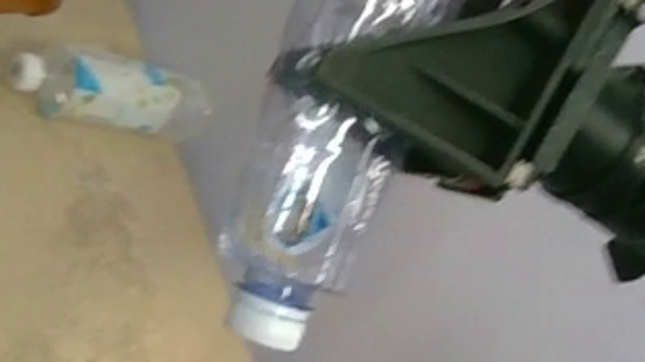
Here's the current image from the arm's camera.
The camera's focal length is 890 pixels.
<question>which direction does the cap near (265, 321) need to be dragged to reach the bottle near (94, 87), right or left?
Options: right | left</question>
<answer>left</answer>
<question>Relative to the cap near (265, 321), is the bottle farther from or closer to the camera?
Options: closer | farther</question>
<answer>farther</answer>
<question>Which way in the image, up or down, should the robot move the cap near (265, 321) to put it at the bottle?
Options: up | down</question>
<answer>up</answer>
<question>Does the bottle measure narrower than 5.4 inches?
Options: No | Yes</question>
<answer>Yes</answer>
